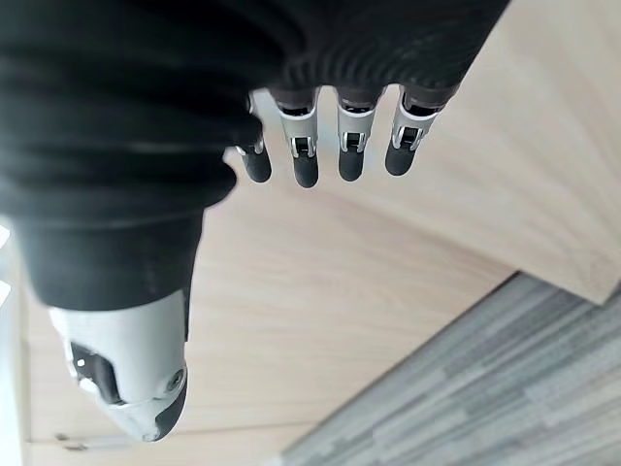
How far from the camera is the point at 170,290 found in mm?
64

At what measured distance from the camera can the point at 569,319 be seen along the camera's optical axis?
1.897 ft

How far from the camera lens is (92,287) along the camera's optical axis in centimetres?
5.3

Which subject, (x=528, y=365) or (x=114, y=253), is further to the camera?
(x=528, y=365)

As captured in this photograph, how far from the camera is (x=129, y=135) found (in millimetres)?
46

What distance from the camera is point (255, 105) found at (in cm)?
31.1

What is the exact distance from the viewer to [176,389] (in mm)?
85

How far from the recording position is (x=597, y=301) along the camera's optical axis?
1.800 feet

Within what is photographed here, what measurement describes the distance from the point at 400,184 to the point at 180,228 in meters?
0.410

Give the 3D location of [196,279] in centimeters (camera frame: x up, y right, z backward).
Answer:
(-4.6, -14.5, -45.4)

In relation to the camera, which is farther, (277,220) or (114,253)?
(277,220)

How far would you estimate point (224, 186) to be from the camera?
0.066 m

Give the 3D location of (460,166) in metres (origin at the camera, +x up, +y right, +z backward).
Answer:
(0.113, 0.230, -0.425)

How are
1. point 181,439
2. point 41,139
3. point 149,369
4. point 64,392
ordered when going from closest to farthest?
point 41,139
point 149,369
point 64,392
point 181,439

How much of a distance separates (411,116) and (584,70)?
428 mm

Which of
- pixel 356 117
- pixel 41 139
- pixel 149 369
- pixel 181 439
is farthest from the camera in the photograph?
pixel 181 439

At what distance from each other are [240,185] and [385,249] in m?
0.274

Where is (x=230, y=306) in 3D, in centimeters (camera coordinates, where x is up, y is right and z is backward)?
(-9.7, -10.8, -51.2)

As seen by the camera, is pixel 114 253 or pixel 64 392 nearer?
pixel 114 253

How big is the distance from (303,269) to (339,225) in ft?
0.319

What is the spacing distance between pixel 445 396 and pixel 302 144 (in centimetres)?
79.1

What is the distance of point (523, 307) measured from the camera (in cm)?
64.6

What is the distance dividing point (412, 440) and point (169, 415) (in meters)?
0.874
